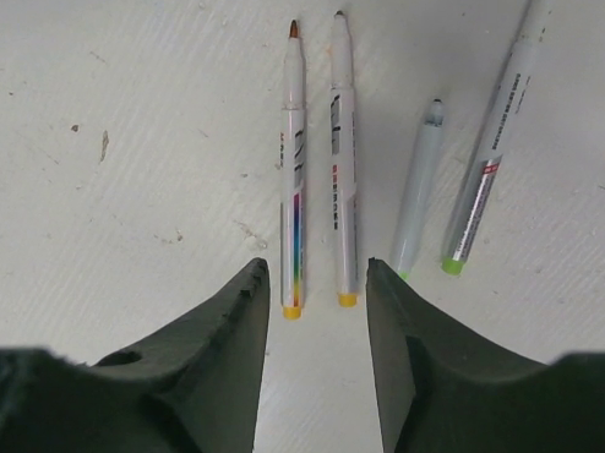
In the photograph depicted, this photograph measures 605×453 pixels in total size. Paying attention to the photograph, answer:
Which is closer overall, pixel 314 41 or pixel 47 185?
pixel 314 41

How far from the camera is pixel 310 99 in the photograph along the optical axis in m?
0.205

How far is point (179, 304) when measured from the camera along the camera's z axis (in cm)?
25.1

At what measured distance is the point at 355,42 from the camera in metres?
0.196

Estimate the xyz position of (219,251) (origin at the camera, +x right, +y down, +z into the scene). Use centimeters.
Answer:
(-4.0, 1.2, 23.7)

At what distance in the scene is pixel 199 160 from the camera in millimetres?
225

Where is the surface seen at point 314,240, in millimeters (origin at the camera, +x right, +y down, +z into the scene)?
(6, 7, 224)

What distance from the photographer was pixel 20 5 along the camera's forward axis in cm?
21.8

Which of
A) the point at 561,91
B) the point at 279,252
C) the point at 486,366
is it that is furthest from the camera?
the point at 279,252

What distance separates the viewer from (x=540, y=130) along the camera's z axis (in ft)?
0.631

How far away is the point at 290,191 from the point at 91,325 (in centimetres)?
14.1

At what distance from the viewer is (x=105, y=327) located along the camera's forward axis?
10.39 inches

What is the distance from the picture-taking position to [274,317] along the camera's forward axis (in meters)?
0.243

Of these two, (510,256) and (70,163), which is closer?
(510,256)

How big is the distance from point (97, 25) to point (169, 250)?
10.9cm

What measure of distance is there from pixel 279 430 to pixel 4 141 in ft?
0.679

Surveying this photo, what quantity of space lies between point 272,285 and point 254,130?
76 millimetres

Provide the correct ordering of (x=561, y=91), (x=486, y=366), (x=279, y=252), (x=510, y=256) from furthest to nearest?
(x=279, y=252), (x=510, y=256), (x=561, y=91), (x=486, y=366)

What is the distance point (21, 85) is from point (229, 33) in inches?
4.23

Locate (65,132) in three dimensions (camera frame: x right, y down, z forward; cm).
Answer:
(-11.5, -4.5, 23.3)

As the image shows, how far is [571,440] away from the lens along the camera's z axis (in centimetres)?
3.5

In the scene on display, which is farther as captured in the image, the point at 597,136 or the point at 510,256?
the point at 510,256

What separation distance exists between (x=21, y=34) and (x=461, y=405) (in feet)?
0.825
